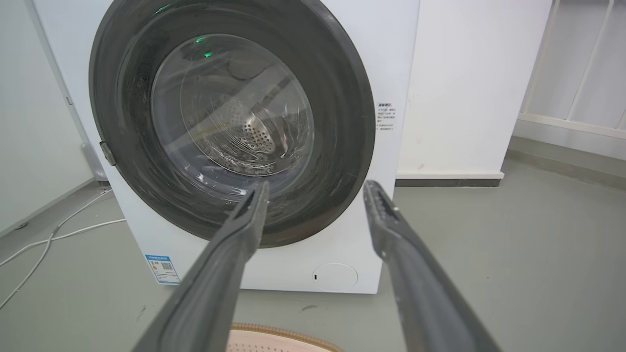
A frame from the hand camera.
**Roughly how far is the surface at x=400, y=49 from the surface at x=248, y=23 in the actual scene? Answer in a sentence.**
They're about 9.0 inches apart.

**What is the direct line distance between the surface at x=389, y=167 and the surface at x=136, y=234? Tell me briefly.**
Approximately 24.4 inches.

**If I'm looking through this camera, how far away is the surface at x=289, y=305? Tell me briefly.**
25.6 inches or so.

